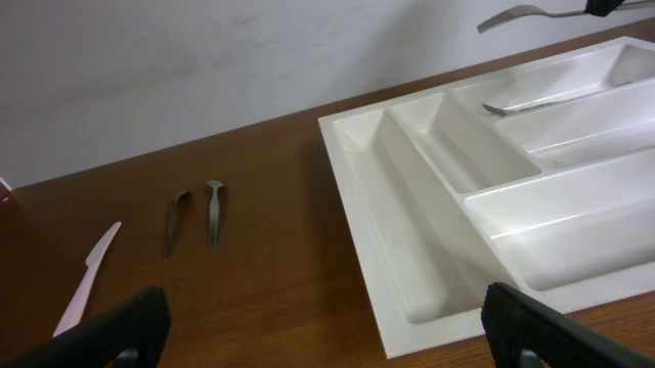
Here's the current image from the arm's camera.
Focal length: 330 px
How far must I translate sideways so my jaws align with the pale pink knife at 72,317, in inches? Format: JSON Positive means right.
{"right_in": -10.1}
fingertips—the metal utensil at 212,183 distance, in inches? Format: JSON
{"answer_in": 16.4}
Estimate how much forward motion is left before the fingertips draw even with the pale pink knife at 72,317. [inches] Format: JSON
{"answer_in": 6.5}
